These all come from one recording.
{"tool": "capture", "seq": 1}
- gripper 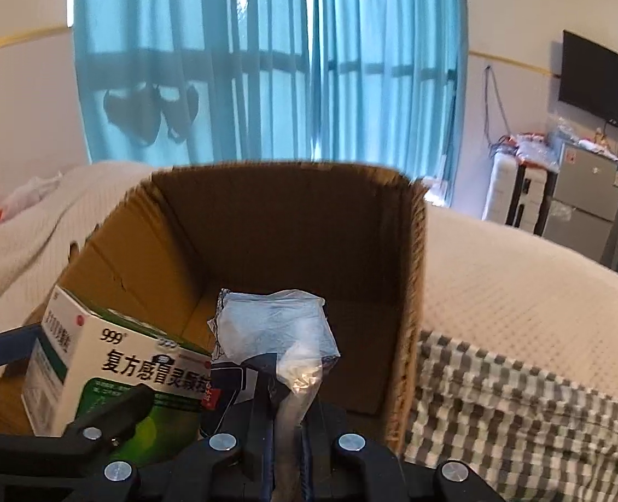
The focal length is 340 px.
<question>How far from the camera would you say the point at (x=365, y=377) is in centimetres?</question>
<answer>24.9 cm.</answer>
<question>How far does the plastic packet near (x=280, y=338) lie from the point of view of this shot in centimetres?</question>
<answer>10.5 cm.</answer>
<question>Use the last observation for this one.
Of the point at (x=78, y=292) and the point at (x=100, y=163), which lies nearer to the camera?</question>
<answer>The point at (x=78, y=292).</answer>
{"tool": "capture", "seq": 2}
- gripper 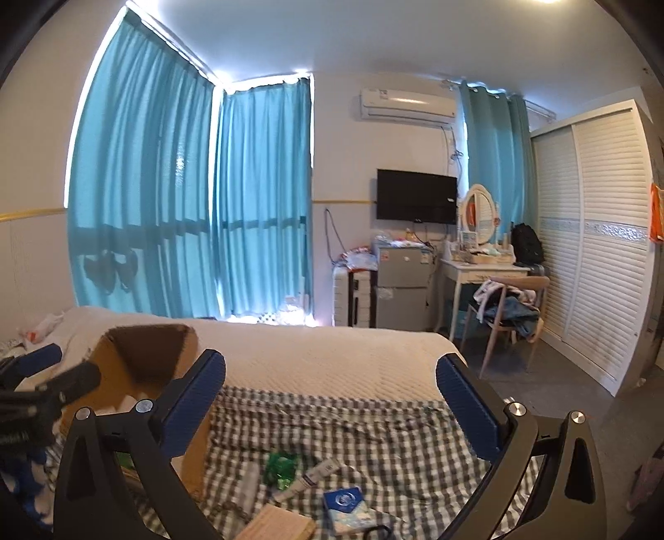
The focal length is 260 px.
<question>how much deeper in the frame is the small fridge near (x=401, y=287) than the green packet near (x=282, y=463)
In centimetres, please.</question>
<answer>153.2 cm.</answer>
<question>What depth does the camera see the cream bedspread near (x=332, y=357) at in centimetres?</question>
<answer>53.5 cm.</answer>
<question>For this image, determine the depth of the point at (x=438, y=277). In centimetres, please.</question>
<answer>207.2 cm.</answer>
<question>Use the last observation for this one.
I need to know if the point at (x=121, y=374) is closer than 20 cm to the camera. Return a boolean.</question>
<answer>False</answer>
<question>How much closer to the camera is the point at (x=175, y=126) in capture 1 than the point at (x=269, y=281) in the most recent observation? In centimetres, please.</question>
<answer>127.9 cm.</answer>
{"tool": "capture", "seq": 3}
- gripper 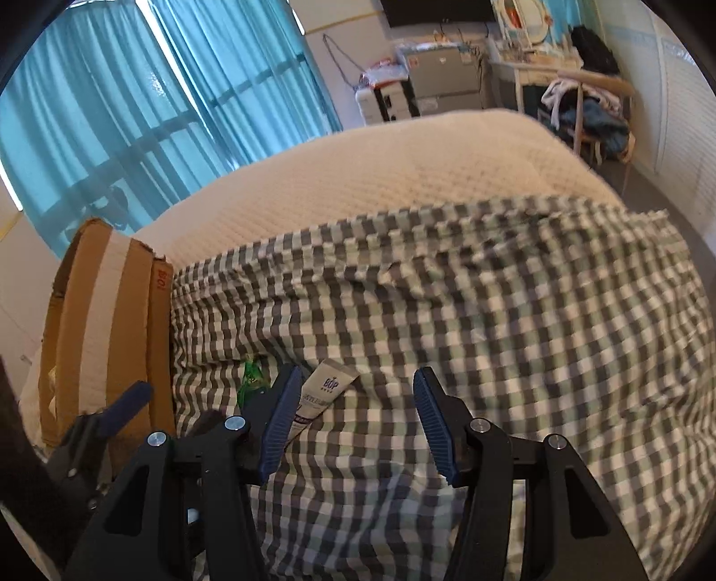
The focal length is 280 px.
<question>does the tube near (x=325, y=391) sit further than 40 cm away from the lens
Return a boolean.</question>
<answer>False</answer>
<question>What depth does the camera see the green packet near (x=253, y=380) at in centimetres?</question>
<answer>21.4 cm.</answer>
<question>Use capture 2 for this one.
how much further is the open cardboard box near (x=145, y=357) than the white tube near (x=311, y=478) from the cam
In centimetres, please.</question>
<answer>10.9 cm.</answer>
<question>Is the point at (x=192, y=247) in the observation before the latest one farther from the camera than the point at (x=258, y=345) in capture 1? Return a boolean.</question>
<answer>True</answer>
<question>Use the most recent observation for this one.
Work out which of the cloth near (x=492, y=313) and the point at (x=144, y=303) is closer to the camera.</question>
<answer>The cloth near (x=492, y=313).</answer>
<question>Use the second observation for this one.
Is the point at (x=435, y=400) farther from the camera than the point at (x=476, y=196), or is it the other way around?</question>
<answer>The point at (x=476, y=196).</answer>
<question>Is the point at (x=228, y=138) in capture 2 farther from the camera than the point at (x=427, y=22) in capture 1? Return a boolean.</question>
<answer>True</answer>
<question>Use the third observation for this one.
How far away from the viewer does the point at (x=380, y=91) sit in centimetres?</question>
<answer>115.7 cm.</answer>
